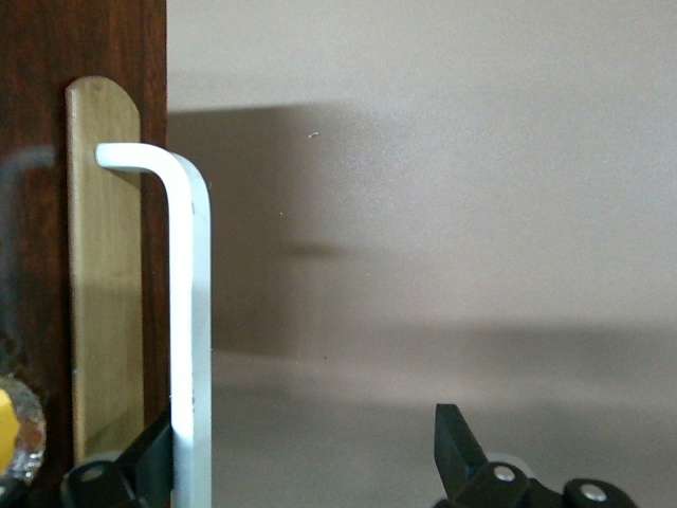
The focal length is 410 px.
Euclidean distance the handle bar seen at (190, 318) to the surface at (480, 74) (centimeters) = 21.9
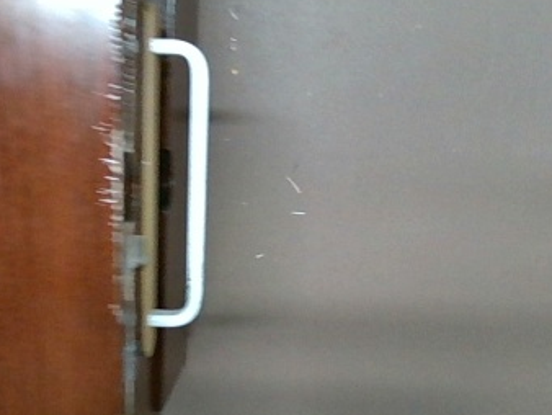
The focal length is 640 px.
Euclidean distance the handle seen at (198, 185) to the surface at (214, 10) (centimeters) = 19.8
